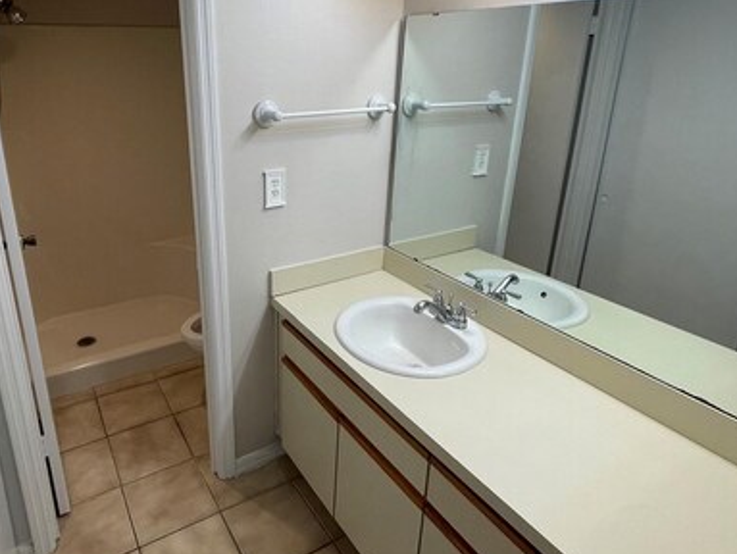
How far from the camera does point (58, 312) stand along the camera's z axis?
9.35 feet

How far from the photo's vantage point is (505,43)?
1534mm

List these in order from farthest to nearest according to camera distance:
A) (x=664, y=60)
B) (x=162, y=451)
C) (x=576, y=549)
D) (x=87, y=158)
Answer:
(x=87, y=158) → (x=162, y=451) → (x=664, y=60) → (x=576, y=549)

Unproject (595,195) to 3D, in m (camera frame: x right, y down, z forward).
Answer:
(0.61, -0.24, 1.45)

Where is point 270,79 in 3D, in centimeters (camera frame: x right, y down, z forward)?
(-32, -64, 147)

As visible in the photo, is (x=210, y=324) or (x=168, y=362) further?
(x=168, y=362)

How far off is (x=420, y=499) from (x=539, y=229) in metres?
0.84

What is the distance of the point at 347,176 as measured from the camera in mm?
1823

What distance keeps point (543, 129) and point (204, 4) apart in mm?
1067

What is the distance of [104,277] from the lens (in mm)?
2979

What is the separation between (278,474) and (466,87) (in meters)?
1.70

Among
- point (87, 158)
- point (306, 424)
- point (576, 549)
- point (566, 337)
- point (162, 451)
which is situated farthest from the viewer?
point (87, 158)

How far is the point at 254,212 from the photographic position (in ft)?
5.38

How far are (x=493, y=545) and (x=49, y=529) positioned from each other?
1472 mm

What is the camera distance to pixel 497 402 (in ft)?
4.51

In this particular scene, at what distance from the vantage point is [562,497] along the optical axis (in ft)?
3.67

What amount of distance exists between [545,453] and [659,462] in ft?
0.78

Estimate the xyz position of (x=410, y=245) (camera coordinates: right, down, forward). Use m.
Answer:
(0.15, -0.14, 1.99)

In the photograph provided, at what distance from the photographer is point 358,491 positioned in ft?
5.19

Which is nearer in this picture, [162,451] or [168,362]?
[162,451]

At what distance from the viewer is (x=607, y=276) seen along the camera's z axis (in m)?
1.47

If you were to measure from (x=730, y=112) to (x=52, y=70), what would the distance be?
9.52 ft

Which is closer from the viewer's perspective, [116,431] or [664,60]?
[664,60]
